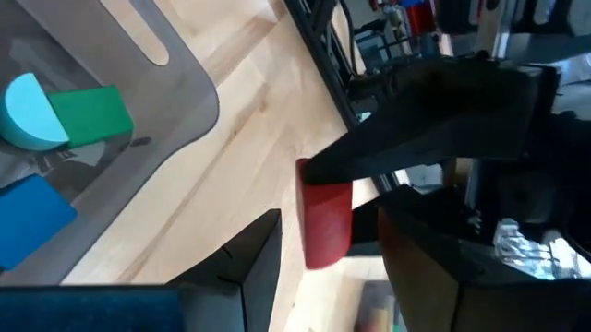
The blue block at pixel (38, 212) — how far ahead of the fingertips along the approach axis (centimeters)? 3.4 centimeters.
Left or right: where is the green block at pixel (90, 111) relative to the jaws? Left.
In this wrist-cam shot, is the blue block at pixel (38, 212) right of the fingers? No.
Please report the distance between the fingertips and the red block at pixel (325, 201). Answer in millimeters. 7 millimeters.
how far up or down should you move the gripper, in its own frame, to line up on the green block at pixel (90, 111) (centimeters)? 2.6 centimeters up.
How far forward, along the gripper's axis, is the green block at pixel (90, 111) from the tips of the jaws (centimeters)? 7.7 centimeters.
